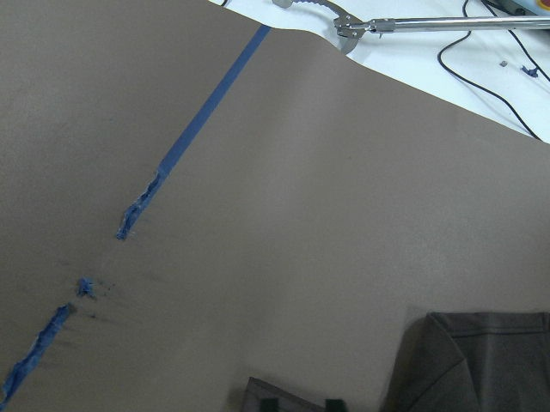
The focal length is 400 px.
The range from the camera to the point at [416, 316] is 26.6 cm.
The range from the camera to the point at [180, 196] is 27.8 cm.
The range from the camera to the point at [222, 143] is 30.8 cm.
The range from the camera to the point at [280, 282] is 26.0 cm.
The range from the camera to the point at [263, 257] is 26.7 cm.
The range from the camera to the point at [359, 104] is 35.9 cm.
